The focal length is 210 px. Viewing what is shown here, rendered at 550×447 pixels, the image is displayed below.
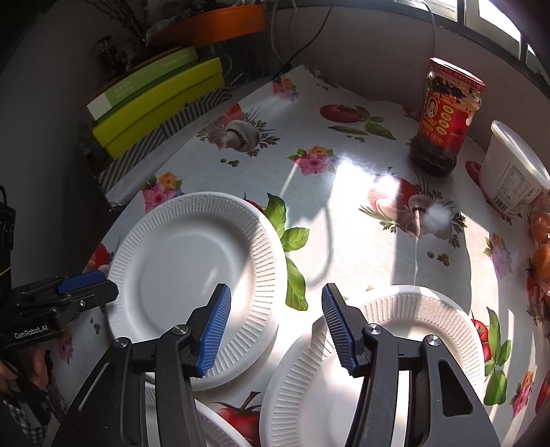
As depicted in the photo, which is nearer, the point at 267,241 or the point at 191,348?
the point at 191,348

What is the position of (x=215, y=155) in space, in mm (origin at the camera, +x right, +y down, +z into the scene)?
(-75, -98, 246)

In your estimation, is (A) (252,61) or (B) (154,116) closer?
(B) (154,116)

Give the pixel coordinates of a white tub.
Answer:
(512, 172)

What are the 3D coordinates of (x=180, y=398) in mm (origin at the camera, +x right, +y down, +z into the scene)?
(-27, 48, 43)

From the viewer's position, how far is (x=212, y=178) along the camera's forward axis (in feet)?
0.77

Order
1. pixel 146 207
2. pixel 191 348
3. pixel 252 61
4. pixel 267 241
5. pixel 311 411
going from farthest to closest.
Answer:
pixel 252 61, pixel 146 207, pixel 267 241, pixel 311 411, pixel 191 348

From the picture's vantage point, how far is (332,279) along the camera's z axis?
154 mm

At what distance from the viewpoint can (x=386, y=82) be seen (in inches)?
11.60

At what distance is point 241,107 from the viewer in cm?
25.9

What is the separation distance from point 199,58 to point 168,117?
15.4cm

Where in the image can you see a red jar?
(445,124)

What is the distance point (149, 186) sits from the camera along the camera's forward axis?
0.21m

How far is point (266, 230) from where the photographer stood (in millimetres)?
166

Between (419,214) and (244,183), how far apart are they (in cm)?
18.5

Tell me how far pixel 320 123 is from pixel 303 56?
0.25 meters

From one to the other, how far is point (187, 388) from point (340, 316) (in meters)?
0.07

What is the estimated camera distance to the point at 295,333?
136 mm

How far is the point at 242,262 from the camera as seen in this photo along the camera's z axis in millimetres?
165
